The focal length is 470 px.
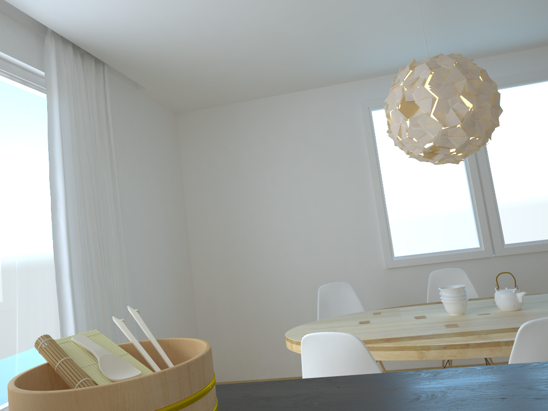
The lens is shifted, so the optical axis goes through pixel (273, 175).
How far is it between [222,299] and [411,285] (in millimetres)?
1804

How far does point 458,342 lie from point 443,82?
4.24 ft

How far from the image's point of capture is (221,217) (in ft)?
15.5

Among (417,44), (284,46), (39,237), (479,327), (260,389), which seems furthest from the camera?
(417,44)

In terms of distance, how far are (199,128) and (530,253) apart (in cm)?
331

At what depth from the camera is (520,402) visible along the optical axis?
2.71ft

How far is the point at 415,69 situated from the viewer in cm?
261

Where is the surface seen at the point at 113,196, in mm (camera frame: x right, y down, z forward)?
(-1137, 149, 3350)

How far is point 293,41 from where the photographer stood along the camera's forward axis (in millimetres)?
3491

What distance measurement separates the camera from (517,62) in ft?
14.2

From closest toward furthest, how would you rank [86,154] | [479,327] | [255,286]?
[479,327]
[86,154]
[255,286]

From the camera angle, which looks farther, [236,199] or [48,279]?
[236,199]

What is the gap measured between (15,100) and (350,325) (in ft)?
7.74

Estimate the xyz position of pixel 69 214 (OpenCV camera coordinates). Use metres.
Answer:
(-1.23, 0.24, 2.84)

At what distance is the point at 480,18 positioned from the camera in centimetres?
350

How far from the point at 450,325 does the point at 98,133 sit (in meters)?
2.51

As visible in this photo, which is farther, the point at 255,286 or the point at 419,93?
the point at 255,286

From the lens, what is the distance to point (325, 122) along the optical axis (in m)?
4.62

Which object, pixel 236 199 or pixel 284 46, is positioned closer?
pixel 284 46

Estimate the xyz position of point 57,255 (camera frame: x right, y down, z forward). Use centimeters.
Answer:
(-124, 46, 272)

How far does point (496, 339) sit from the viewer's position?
2.11 meters

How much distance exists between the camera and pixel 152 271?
3.90 meters

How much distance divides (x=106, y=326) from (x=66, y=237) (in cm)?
62
